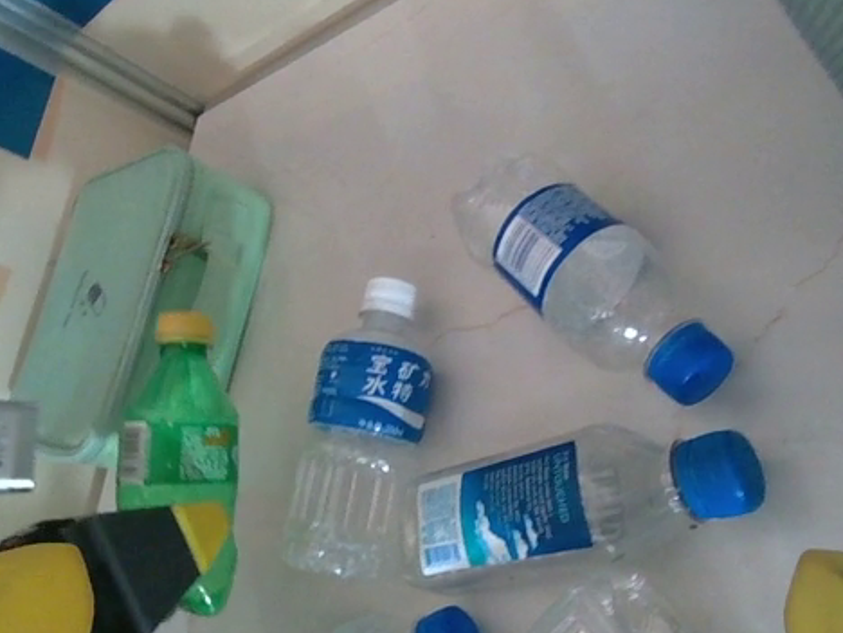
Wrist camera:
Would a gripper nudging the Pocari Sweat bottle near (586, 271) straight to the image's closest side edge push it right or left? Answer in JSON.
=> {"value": "right"}
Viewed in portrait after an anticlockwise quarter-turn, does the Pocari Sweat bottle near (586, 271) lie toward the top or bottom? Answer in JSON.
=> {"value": "top"}
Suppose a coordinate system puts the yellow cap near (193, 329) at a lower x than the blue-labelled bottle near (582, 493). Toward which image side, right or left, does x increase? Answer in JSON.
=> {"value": "right"}
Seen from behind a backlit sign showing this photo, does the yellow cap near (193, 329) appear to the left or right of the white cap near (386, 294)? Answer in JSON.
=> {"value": "right"}
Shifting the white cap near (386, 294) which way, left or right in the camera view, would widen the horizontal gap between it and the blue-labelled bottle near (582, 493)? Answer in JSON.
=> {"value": "left"}
